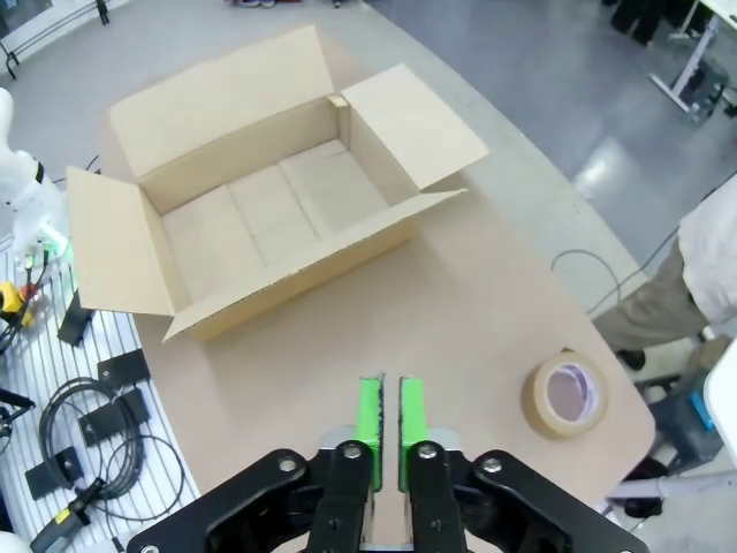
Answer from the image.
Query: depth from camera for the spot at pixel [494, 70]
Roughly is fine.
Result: Seen from the camera, the spot at pixel [494, 70] lies at a depth of 7 feet.
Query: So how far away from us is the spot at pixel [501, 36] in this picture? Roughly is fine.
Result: The depth of the spot at pixel [501, 36] is 8 feet.
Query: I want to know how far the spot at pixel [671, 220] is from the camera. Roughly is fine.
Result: The camera is separated from the spot at pixel [671, 220] by 6 feet.
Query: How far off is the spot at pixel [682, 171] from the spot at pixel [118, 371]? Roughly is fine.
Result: The distance of the spot at pixel [118, 371] from the spot at pixel [682, 171] is about 9 feet.
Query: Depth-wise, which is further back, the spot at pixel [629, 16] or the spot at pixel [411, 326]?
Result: Comparing how far the spot at pixel [629, 16] and the spot at pixel [411, 326] are from the camera, the farther is the spot at pixel [629, 16].
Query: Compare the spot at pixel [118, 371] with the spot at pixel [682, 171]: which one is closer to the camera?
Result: Comparing the spot at pixel [118, 371] and the spot at pixel [682, 171], the smaller distance from the camera belongs to the spot at pixel [118, 371].
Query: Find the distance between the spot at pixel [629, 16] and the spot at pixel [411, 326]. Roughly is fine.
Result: In the real scene, the spot at pixel [629, 16] and the spot at pixel [411, 326] are separated by 12 feet, point to point.
